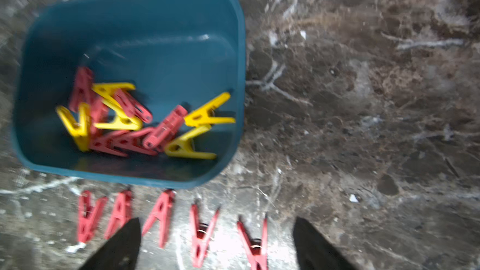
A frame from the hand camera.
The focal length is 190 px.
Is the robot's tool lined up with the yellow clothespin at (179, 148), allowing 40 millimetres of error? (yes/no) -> no
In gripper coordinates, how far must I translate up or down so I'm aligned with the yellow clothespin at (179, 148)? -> down: 31 millimetres
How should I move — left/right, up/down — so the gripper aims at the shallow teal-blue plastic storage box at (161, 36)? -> left: 70 millimetres, up: 72 millimetres
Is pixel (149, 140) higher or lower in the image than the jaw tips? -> higher
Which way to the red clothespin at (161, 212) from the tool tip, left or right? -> left
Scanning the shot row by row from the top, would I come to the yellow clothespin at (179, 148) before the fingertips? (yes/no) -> yes
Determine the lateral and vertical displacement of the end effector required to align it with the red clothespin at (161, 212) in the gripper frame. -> left: 61 millimetres, down: 87 millimetres
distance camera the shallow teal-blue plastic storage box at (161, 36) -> roughly 229 millimetres
